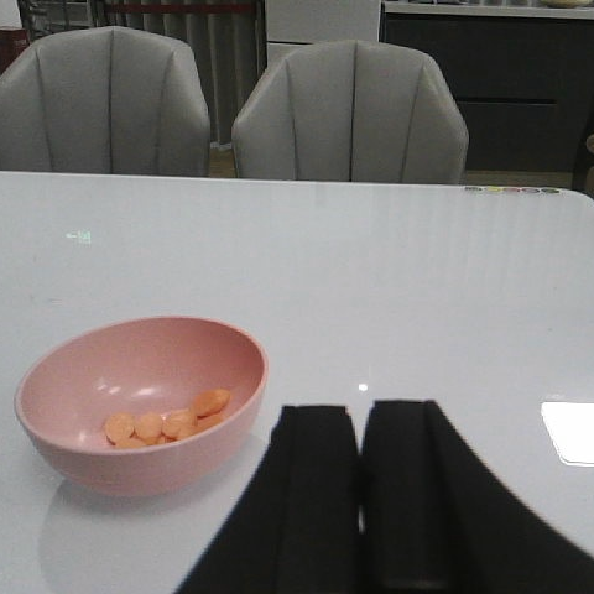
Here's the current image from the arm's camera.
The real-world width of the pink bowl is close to 125 millimeters.
